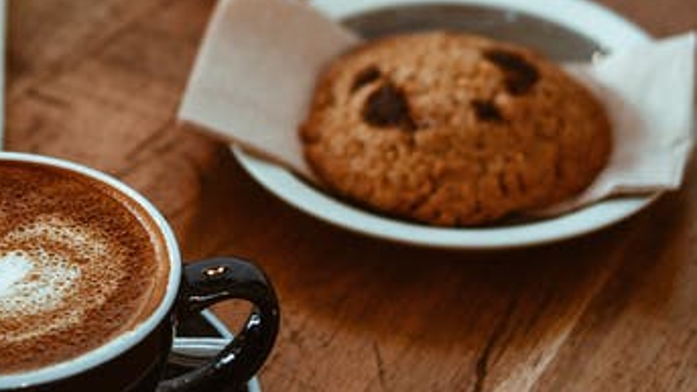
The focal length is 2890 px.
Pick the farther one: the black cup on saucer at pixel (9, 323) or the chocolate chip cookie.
chocolate chip cookie
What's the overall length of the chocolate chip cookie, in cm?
9.1
